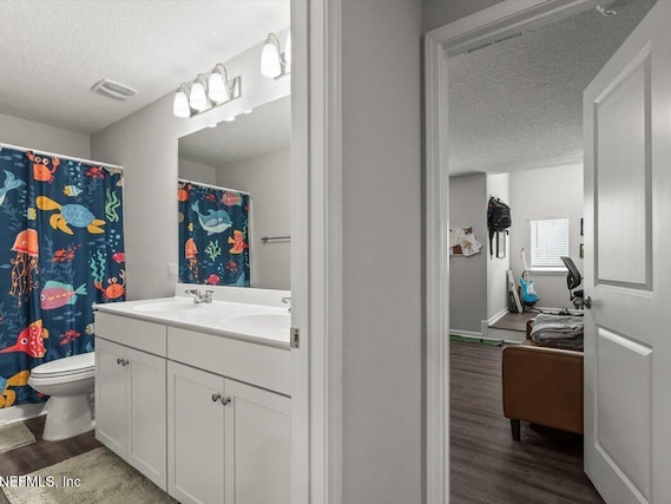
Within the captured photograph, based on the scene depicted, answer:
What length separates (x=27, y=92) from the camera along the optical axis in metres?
2.60

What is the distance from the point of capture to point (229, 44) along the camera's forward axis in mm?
2107

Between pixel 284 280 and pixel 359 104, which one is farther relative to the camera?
pixel 284 280

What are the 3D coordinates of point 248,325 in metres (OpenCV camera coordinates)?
(-0.42, 0.35, 1.77)

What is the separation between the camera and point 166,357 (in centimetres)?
163

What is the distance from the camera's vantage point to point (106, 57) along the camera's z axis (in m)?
2.20

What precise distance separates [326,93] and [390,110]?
357 millimetres

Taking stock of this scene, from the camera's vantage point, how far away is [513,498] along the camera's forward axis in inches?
69.4

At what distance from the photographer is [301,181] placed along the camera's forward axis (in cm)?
101

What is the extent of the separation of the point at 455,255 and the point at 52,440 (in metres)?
4.83

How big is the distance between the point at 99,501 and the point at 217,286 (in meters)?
1.21

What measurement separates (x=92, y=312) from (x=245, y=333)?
2212 millimetres

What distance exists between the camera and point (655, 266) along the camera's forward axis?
1321 millimetres

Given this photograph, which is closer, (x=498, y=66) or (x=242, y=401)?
(x=242, y=401)

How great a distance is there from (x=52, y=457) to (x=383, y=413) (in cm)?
209

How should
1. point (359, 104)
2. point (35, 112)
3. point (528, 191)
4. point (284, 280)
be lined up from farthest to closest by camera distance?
point (528, 191), point (35, 112), point (284, 280), point (359, 104)

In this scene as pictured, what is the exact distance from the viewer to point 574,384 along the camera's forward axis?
207 centimetres

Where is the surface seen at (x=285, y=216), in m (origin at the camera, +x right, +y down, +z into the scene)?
(-0.28, -0.20, 2.09)

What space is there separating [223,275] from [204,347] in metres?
0.99

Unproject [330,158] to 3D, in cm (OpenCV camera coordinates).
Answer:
(-1, -24, 99)

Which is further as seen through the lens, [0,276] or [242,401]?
[0,276]

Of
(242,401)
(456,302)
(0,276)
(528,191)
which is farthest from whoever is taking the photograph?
(528,191)

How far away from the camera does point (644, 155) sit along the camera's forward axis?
139 cm
